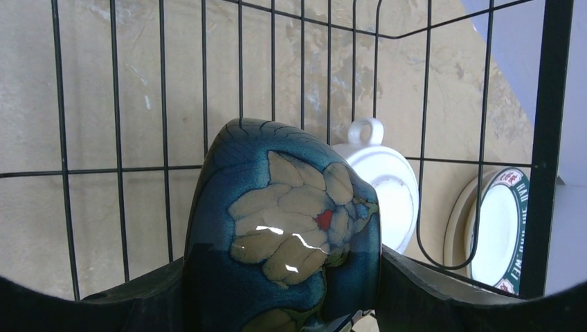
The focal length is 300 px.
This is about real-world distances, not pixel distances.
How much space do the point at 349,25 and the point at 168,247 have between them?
0.829ft

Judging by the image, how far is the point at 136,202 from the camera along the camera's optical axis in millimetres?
204

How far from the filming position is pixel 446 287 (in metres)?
0.080

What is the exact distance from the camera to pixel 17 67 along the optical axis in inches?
6.61

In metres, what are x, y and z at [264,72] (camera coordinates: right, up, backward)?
(-0.028, 0.079, -0.245)

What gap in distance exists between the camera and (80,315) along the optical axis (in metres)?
0.050

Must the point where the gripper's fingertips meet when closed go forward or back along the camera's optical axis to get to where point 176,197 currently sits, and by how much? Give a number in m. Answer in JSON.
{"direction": "forward", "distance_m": 0.070}

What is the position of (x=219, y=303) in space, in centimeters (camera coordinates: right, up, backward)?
(-2.3, -3.9, -8.8)

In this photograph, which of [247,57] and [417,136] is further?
[417,136]

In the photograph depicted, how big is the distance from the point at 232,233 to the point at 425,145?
1.087 ft

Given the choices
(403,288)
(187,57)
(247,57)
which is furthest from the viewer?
(247,57)

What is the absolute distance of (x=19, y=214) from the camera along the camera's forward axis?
0.174 meters

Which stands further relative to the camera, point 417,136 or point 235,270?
point 417,136

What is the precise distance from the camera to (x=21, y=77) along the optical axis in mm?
169

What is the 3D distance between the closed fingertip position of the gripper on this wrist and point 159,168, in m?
0.120

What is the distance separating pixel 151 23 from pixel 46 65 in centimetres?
6.6

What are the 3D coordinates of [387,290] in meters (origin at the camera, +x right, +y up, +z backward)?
(0.032, -0.044, -0.109)

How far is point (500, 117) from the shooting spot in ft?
1.503

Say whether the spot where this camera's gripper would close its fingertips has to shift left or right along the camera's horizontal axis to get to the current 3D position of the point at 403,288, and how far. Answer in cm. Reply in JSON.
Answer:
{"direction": "right", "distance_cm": 3.6}

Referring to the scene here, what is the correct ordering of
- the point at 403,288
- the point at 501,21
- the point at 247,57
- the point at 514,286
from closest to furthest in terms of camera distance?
the point at 403,288, the point at 247,57, the point at 501,21, the point at 514,286

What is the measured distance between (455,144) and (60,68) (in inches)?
16.53

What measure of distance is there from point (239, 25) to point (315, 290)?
0.671 feet

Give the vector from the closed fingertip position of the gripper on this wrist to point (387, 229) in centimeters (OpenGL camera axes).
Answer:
(7.0, -1.0, -8.3)

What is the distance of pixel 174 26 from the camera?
8.10 inches

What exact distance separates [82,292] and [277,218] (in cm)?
17.8

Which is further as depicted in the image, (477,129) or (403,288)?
(477,129)

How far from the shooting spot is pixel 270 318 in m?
0.091
